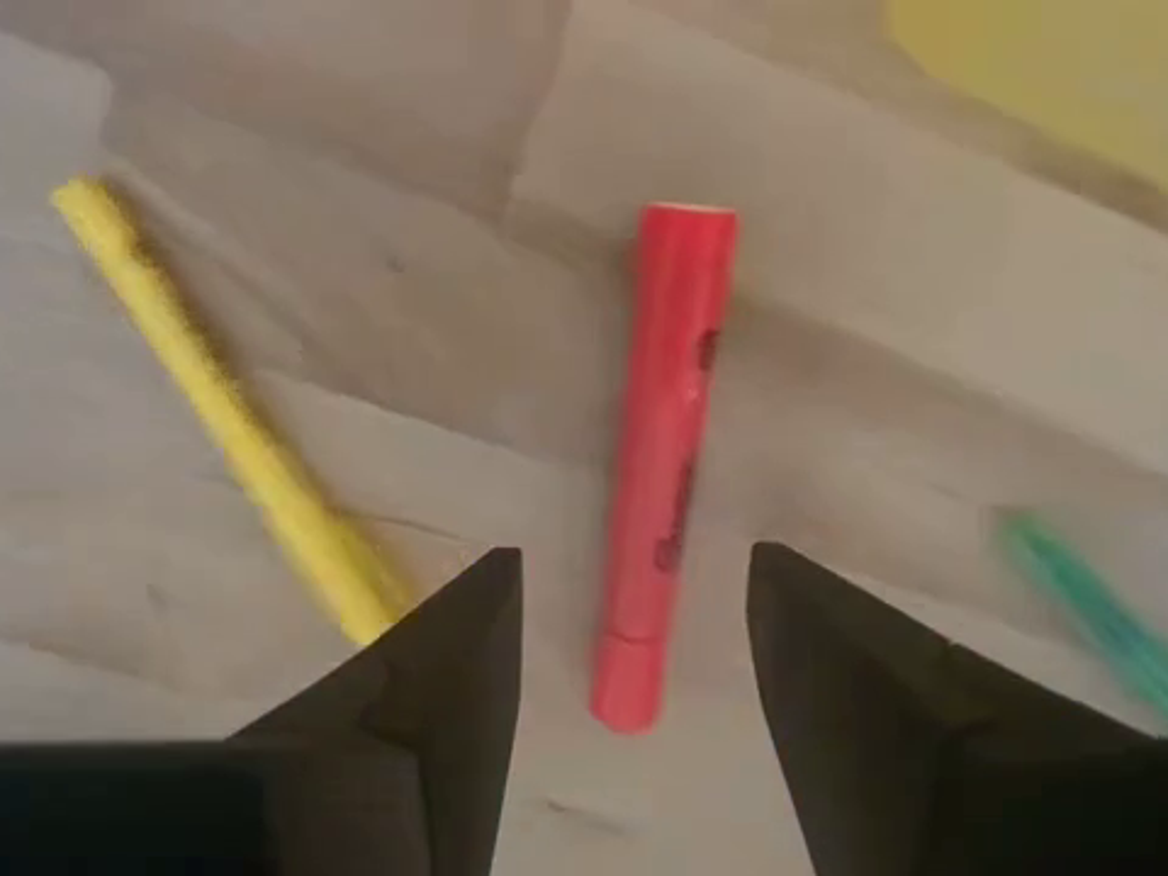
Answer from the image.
From where the picture was taken, the red marker is about 16.1 centimetres away.
The red marker is roughly 1.6 centimetres across.
